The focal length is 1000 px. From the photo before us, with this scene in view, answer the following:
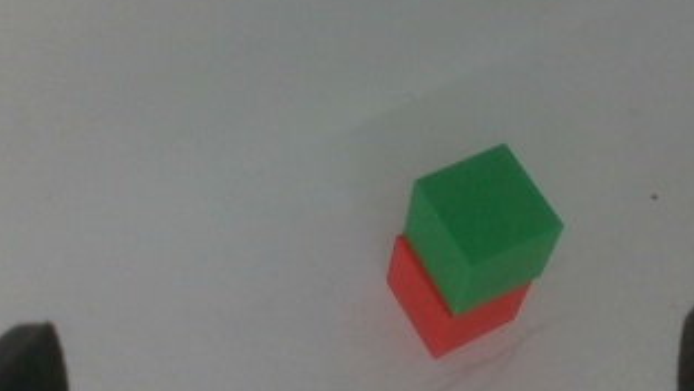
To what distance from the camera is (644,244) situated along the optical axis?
558 mm

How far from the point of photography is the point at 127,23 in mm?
640

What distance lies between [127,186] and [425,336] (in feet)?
0.630

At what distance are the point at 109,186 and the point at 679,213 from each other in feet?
1.067

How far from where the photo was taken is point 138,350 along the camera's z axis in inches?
20.54

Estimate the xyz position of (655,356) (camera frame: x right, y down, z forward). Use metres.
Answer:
(0.160, 0.083, 0.522)

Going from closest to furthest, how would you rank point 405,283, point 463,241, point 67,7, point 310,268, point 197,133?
point 463,241, point 405,283, point 310,268, point 197,133, point 67,7

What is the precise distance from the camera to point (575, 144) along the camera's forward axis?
1.948ft

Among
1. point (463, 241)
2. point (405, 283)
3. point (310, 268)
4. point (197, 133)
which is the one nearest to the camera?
point (463, 241)

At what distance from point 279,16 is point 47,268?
0.219m

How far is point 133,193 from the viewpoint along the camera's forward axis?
0.573 meters

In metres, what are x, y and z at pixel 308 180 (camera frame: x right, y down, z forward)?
(-0.022, -0.009, 0.579)

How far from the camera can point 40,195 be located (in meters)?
0.571

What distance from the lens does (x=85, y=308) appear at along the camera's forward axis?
53.4 centimetres

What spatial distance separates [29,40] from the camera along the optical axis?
63.1cm

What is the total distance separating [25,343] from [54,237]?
0.465 metres

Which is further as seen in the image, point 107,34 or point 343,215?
point 107,34

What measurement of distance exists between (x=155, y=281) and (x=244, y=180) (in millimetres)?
79

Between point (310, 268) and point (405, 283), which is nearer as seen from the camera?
point (405, 283)

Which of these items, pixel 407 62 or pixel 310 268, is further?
pixel 407 62

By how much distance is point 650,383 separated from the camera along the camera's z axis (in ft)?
1.687

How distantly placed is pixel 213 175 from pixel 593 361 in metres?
0.234

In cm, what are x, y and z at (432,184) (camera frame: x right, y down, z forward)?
(3.8, -0.5, 44.4)
